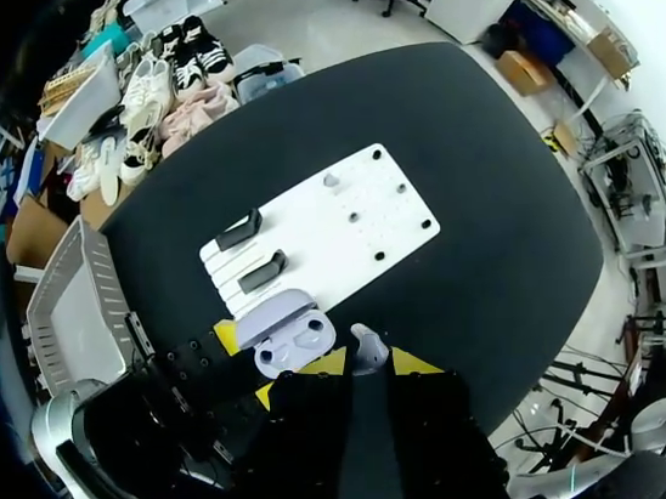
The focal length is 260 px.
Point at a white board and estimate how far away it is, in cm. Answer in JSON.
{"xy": [331, 245], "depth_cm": 32.2}
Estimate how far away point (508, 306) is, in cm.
36.9
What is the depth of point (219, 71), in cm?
52.6
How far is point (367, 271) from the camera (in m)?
0.326
